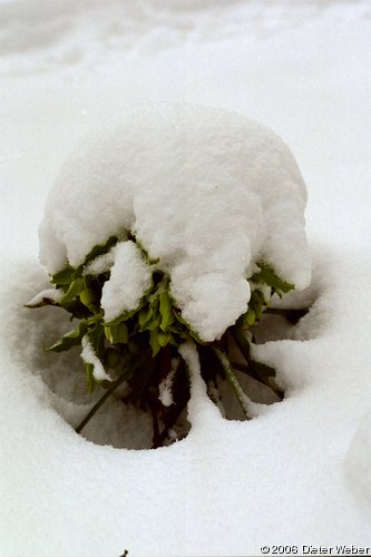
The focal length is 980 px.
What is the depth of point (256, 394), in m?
1.38
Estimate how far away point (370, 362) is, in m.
1.24
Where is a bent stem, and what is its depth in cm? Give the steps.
Location: (107, 394)
Opposite edges: (76, 432), (142, 359)
Apparent size = sqrt((142 - 76)^2 + (432 - 359)^2) = 98 px
True size: about 12.8 cm
Distance = focal length * true size / apparent size = 980 * 12.8 / 98 = 128.0 cm
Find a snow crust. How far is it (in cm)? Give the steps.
Location: (181, 208)
Opposite edges: (51, 193), (303, 222)
Apparent size = sqrt((303 - 51)^2 + (222 - 193)^2) = 254 px
True size: about 31.5 cm
Distance = focal length * true size / apparent size = 980 * 31.5 / 254 = 121.5 cm
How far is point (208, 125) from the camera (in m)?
1.24
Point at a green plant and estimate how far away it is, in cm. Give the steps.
Location: (155, 341)
Opposite edges: (28, 305), (273, 370)
Apparent size = sqrt((273 - 28)^2 + (370 - 305)^2) = 253 px
True size: about 32.8 cm
Distance = focal length * true size / apparent size = 980 * 32.8 / 253 = 127.1 cm
